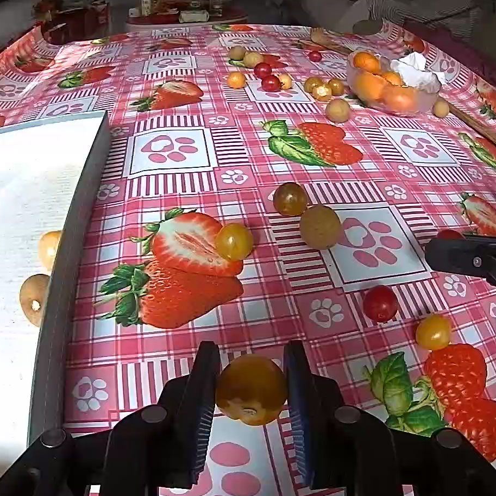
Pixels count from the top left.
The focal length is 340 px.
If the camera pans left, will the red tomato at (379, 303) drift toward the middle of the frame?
no
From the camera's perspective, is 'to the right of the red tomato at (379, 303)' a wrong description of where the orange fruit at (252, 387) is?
yes
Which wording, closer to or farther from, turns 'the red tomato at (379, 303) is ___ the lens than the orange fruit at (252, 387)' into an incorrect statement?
closer to
